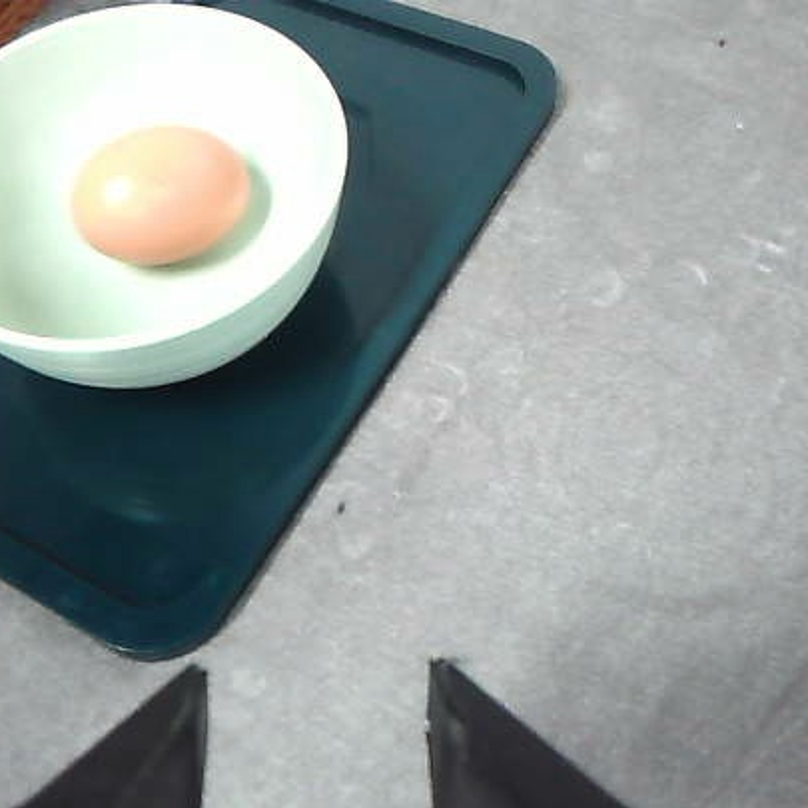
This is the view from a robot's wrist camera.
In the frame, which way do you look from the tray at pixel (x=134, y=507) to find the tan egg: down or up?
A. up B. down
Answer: A. up
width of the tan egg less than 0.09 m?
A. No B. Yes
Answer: B. Yes
